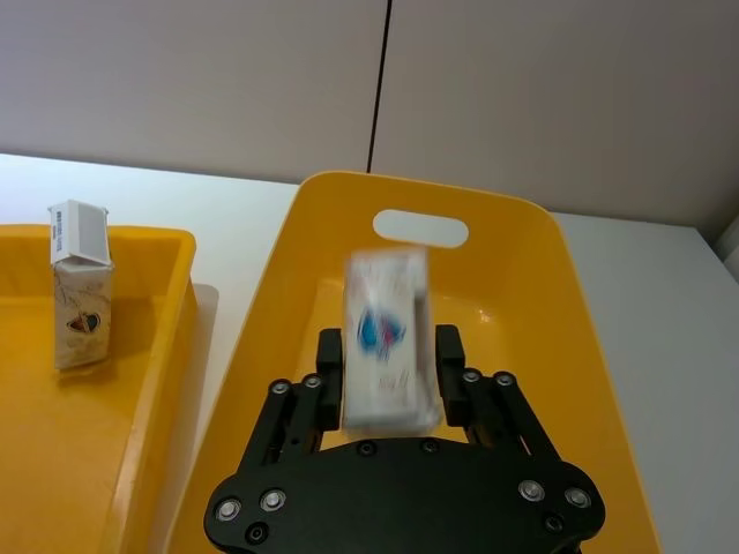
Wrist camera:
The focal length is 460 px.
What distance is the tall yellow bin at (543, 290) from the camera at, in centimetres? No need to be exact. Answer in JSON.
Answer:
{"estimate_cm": 35}
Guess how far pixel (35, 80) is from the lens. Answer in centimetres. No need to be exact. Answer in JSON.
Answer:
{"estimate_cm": 45}
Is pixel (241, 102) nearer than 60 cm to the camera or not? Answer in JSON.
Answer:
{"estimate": true}
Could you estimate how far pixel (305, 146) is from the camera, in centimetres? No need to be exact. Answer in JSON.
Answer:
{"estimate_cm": 51}
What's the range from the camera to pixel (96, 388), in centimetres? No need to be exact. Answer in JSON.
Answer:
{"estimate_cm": 33}
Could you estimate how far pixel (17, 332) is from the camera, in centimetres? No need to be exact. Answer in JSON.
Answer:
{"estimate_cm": 35}
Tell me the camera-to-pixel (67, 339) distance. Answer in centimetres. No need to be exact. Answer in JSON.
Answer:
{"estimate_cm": 31}
